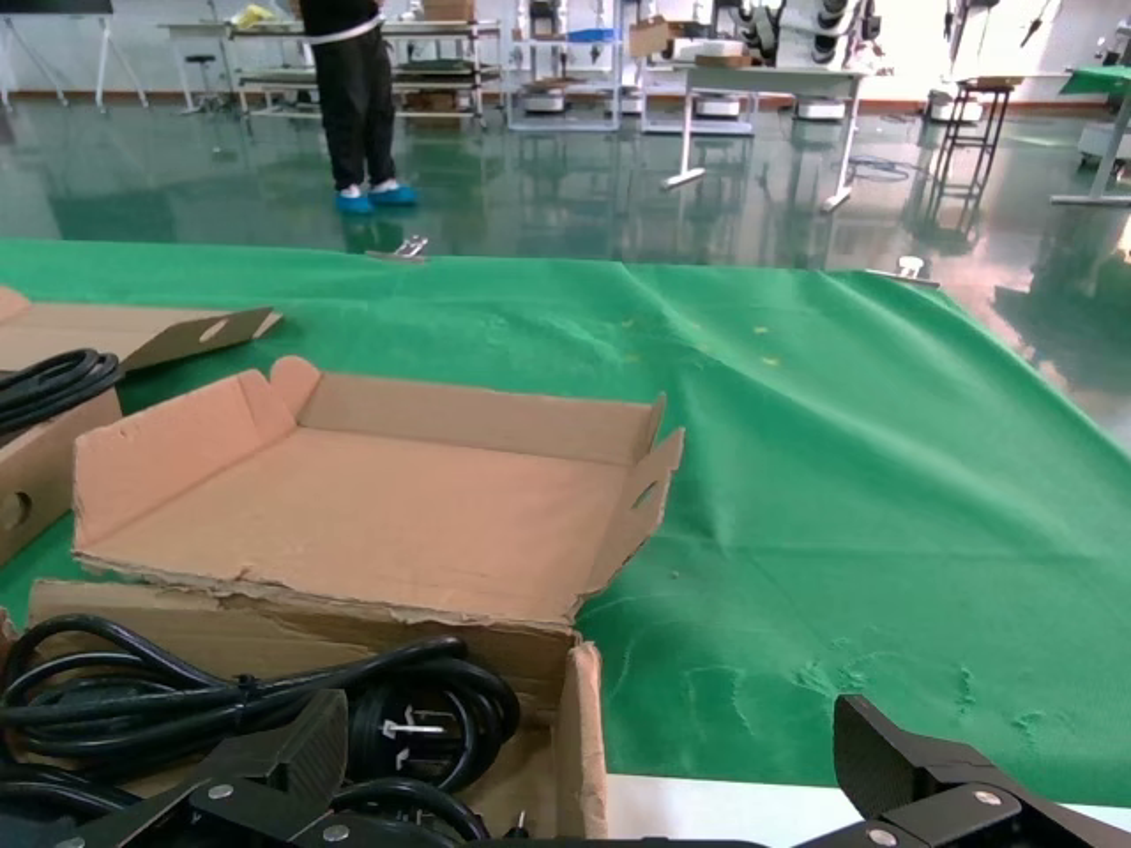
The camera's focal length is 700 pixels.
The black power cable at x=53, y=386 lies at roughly 0.373 metres from the camera.
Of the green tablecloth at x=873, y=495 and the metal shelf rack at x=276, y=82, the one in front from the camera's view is the green tablecloth.
